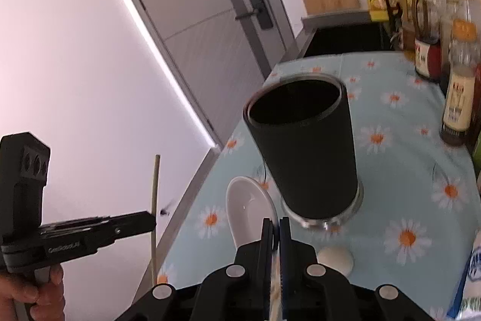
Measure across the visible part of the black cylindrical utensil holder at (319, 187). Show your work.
True span ≈ 18.0 cm
Edge pixels: (291, 76), (311, 220)
Apparent span = √((311 − 291)² + (220 − 76)²) = 145 px
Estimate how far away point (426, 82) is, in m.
0.431
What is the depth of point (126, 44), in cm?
114.6
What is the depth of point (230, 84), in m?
1.480
